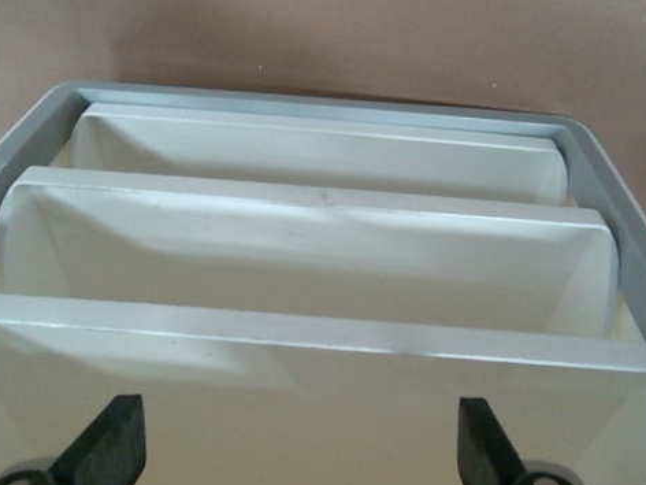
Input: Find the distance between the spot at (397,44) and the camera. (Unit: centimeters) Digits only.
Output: 26.5
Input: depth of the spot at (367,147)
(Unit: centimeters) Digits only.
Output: 27.6
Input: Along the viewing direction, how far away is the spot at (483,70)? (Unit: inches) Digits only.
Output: 10.6
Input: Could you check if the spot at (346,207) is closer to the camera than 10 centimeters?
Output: no
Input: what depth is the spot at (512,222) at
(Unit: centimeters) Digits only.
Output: 22.0
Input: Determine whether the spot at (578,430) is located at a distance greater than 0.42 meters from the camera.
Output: no
